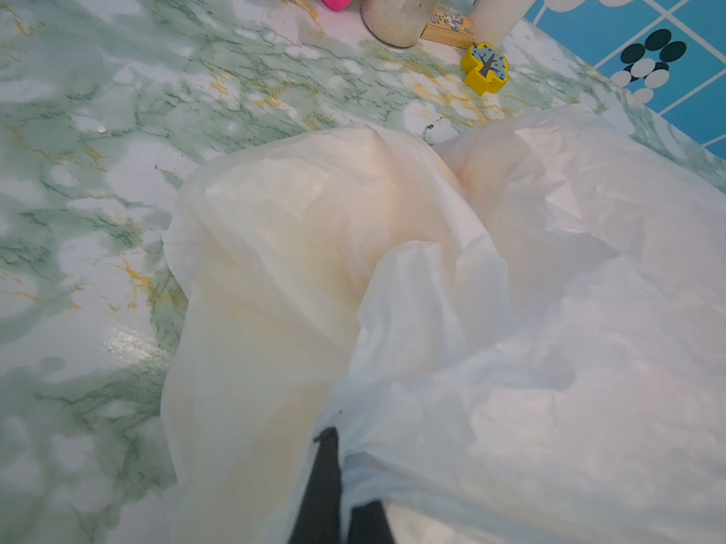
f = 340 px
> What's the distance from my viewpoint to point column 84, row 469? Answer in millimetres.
149
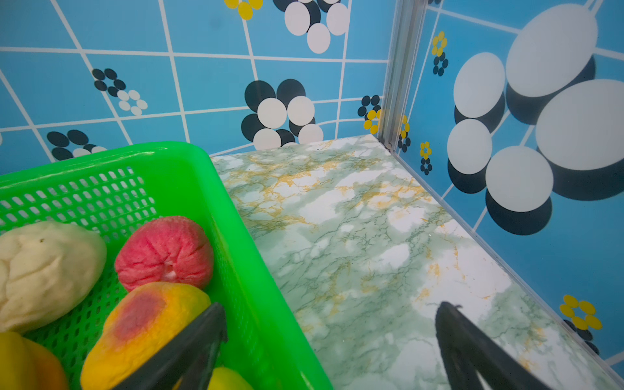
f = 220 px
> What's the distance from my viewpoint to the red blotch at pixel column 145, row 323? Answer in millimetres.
133
